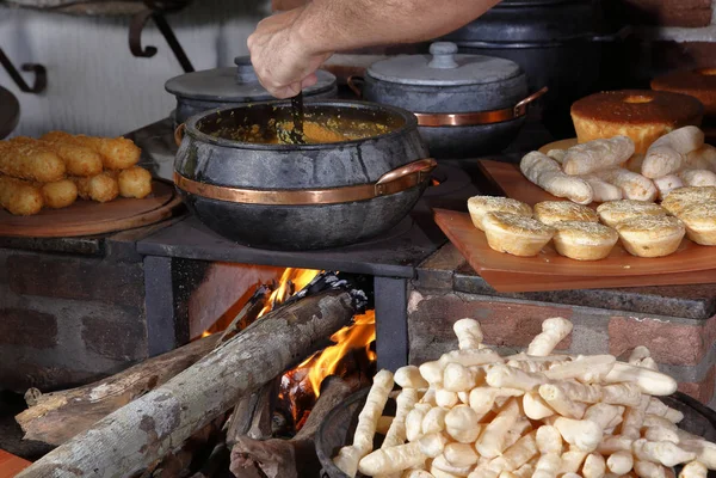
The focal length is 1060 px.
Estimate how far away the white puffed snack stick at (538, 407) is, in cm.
184.8
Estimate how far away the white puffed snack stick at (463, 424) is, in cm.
183.3
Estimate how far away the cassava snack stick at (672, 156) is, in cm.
297.6
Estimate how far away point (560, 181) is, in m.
2.924
